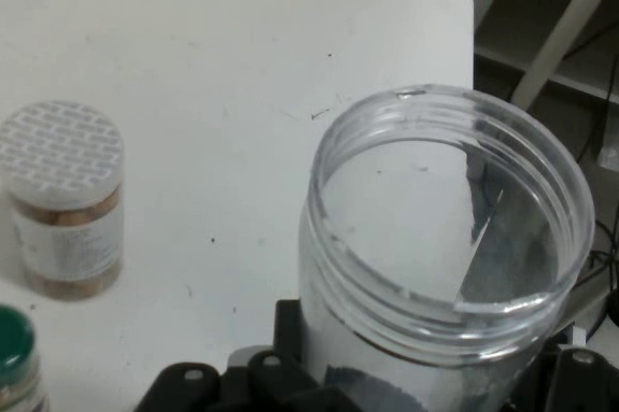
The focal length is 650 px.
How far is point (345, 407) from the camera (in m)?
0.12
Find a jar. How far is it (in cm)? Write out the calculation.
Position in the image: (57, 150)
Endpoints: (13, 212), (120, 185)
Span in pixels = √((120 - 13)² + (212 - 185)²) = 110 px
Physical span ≈ 5.8 cm
Depth = focal length · physical span / span in pixels = 650 · 5.8 / 110 = 34.3 cm
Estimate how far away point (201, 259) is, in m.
0.46
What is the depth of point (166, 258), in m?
0.46
